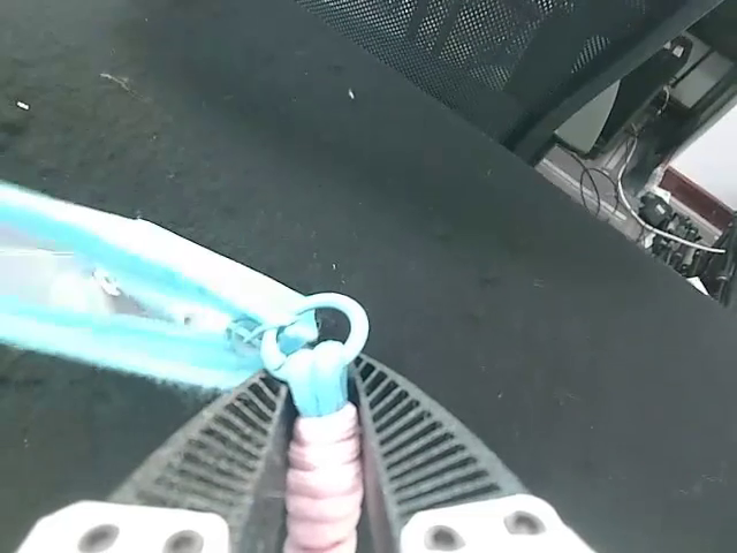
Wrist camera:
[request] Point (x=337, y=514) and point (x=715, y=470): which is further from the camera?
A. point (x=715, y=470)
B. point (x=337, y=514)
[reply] A
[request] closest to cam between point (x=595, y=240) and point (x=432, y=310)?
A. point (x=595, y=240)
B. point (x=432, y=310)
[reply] B
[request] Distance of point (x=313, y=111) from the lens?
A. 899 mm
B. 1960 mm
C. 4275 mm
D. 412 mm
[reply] D
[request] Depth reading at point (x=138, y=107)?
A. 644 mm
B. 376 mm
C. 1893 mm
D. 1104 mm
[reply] B
